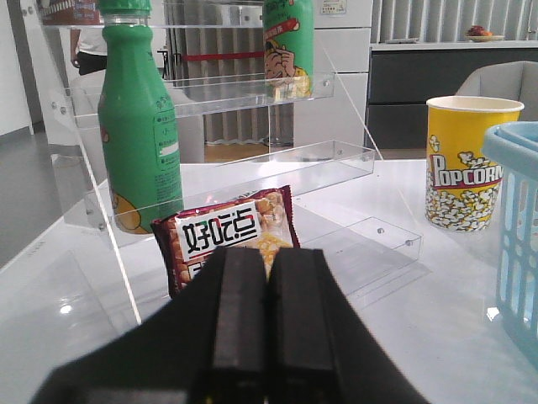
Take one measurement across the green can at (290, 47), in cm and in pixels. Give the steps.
True span ~ 6.1 cm
Edges: (265, 47), (313, 47)
Span in the image = 313 - 265 = 48 px
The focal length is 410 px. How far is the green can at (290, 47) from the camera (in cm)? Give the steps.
Depth = focal length * true span / span in the image = 410 * 6.1 / 48 = 52.1 cm
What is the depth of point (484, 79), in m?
1.597
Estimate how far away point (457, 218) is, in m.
0.583
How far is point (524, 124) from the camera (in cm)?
38.5
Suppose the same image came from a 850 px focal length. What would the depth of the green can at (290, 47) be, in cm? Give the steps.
Depth = focal length * true span / span in the image = 850 * 6.1 / 48 = 108.0 cm
